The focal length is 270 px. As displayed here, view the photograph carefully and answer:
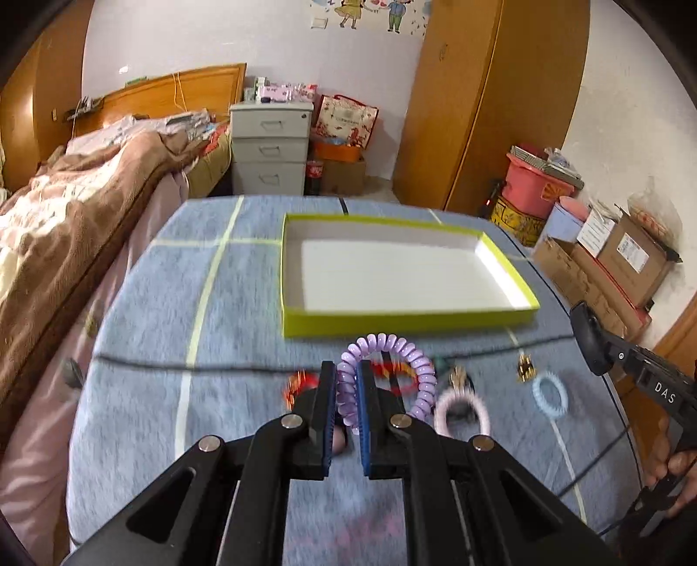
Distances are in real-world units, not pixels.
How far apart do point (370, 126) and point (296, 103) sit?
49.5 centimetres

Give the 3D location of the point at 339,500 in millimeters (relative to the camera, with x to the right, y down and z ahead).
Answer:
(-3, 121, 129)

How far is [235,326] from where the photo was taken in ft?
0.678

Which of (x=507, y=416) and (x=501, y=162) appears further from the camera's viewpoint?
(x=501, y=162)

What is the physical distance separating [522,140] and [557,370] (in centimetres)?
110.3

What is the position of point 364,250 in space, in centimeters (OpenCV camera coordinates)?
(2.3, -5.8, 31.0)

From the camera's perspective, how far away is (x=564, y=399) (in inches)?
7.50

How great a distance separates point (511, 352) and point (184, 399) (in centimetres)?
29.4

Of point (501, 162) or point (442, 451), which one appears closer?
point (442, 451)

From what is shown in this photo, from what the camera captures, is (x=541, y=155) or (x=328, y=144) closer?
(x=541, y=155)

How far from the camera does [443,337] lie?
233 millimetres

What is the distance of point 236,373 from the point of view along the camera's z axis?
17.8 cm

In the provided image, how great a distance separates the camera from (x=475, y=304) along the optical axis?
10.78 inches

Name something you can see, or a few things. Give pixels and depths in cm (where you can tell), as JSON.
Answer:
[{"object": "black cable", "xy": [174, 367]}, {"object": "purple spiral hair tie", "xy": [418, 370]}, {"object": "brown blanket", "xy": [65, 226]}, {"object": "light blue hair tie", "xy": [550, 394]}, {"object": "pink hair tie", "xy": [462, 412]}, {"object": "shallow yellow-green box", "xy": [301, 325], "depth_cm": 19.8}]

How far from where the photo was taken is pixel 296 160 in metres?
1.182

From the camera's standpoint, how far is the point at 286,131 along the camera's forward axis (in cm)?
105.3

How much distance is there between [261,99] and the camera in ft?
3.398

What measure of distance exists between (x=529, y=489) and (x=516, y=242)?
489 millimetres
